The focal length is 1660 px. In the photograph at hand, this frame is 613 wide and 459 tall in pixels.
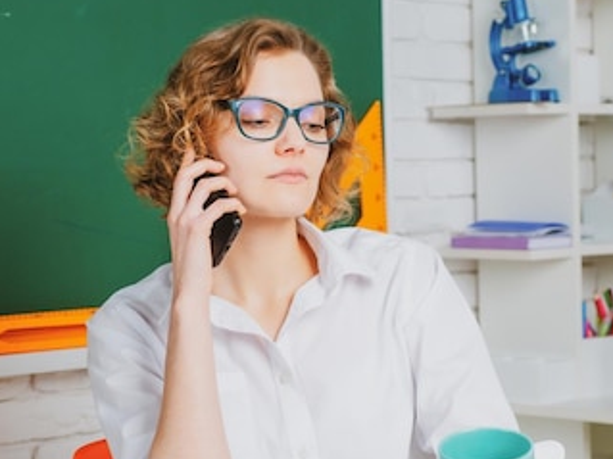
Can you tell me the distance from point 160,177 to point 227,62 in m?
0.21

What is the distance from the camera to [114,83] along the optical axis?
9.61ft

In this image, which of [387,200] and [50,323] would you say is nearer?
[50,323]

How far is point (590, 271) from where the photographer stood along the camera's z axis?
374 centimetres

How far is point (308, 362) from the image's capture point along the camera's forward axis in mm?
2219

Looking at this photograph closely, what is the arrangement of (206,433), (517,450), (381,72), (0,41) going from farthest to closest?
(381,72)
(0,41)
(206,433)
(517,450)

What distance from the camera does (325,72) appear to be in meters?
2.31

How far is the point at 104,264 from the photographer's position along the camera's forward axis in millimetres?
2933

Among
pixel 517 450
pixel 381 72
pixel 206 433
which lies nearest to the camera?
pixel 517 450

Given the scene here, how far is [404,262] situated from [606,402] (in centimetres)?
120

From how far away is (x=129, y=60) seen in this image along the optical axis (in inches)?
116

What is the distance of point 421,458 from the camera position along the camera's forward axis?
220 cm

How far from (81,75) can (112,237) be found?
29 centimetres

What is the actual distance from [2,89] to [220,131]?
75cm

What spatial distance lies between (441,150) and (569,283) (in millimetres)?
385

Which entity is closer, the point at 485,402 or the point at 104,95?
the point at 485,402

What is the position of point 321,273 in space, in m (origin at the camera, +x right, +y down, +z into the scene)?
(0.02, 0.06, 2.23)

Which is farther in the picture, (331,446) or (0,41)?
(0,41)

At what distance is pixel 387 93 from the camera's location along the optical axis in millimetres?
3345

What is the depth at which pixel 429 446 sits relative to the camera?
2139mm

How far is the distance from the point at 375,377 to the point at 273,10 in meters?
1.15

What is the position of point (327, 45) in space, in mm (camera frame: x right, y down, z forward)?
(41, -360, 3246)

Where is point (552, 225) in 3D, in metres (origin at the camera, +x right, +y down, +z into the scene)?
(0.50, -0.01, 3.39)
